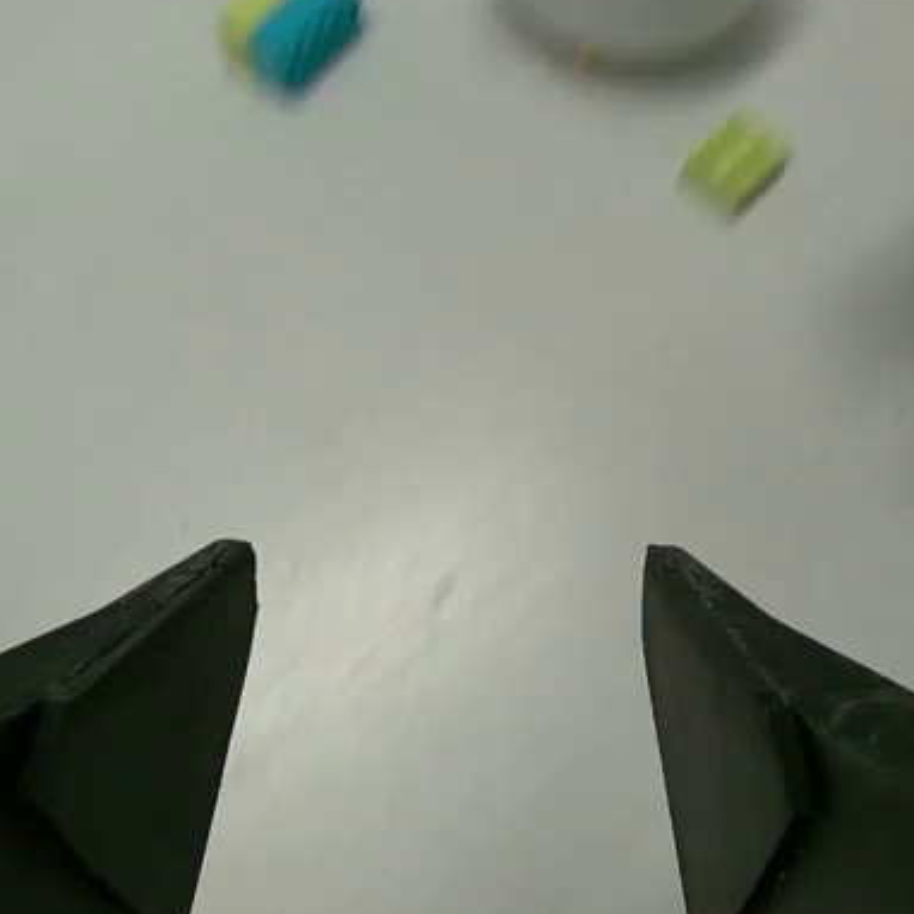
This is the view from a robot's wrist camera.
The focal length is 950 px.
With 0.4 meters more along my pointing direction, would I still be short of the small green lego @ 744,157?
No
Left of the end effector or right of it, where's the small green lego @ 744,157?
right
